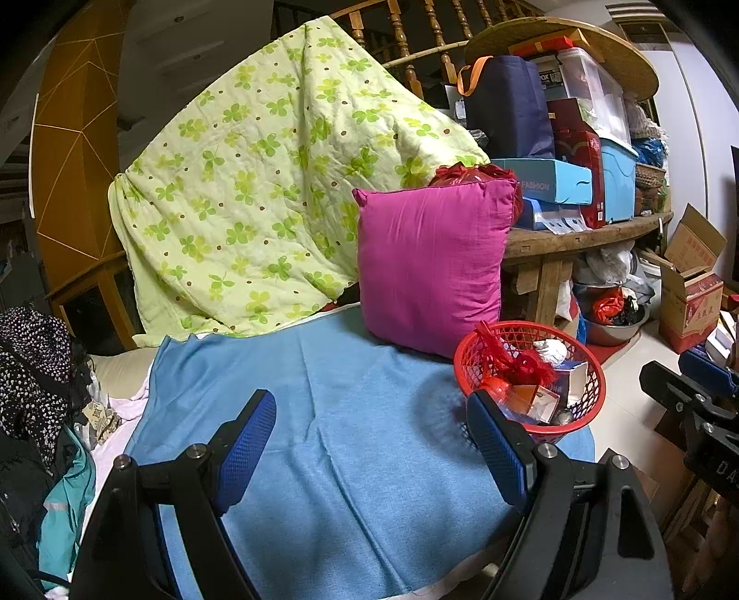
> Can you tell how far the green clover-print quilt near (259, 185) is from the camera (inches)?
38.9 inches
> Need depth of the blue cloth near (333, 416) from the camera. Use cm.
49.3 centimeters
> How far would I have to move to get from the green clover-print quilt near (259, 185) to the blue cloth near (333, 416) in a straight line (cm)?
94.1 centimeters
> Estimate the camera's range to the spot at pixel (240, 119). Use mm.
873 millimeters
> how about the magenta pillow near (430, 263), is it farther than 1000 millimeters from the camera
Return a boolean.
false
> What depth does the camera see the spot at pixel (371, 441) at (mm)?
441 millimeters
